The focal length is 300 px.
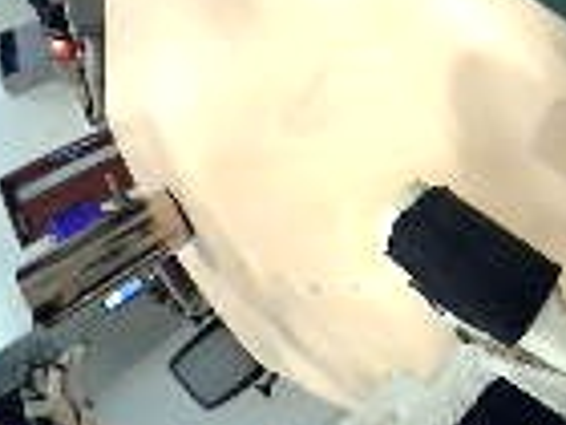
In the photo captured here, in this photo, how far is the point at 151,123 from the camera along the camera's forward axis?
16.55 inches

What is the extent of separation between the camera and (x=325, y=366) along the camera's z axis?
1.316 ft

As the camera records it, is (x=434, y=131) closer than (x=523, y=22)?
No

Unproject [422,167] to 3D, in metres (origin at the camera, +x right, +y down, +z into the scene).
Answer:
(0.060, -0.018, 0.123)

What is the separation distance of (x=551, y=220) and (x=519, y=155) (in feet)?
0.10

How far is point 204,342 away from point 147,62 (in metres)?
1.98

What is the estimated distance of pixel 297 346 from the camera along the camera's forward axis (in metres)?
0.43

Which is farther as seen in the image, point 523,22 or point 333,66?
point 333,66

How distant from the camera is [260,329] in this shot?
54.0cm

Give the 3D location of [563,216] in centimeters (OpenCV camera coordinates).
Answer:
(10.1, 0.8, 8.4)

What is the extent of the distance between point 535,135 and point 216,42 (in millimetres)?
203

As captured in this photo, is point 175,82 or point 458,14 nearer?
point 458,14

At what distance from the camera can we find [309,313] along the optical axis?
1.049ft

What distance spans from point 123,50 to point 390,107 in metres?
0.45

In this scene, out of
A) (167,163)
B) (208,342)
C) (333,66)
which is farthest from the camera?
(208,342)

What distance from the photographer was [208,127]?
271 millimetres

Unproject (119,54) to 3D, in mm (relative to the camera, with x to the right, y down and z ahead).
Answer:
(-273, -222, 432)

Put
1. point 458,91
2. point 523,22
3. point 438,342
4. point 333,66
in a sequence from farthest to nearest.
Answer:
1. point 438,342
2. point 333,66
3. point 458,91
4. point 523,22

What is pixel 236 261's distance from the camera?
40.8cm

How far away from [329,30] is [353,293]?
0.18 metres

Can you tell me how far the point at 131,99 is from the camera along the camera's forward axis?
0.47 meters

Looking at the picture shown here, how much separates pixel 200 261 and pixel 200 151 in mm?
333

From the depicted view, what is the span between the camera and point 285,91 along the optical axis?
0.17m
